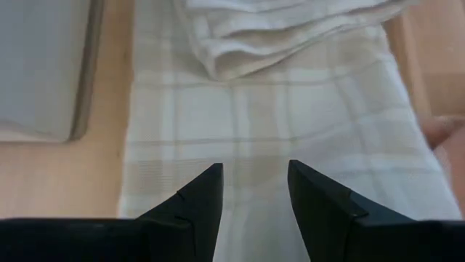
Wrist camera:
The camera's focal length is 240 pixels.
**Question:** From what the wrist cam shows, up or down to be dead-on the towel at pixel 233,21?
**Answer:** Up.

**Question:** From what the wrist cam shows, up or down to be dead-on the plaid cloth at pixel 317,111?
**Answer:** Up.

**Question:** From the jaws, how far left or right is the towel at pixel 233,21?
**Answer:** Left 1.1 cm.

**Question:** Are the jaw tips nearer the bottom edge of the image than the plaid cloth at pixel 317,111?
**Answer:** Yes.

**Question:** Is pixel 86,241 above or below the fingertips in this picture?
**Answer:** Below.

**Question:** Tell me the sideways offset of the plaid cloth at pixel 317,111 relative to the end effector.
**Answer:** Right 4.7 cm.

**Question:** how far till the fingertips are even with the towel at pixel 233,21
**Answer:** 7.3 cm.

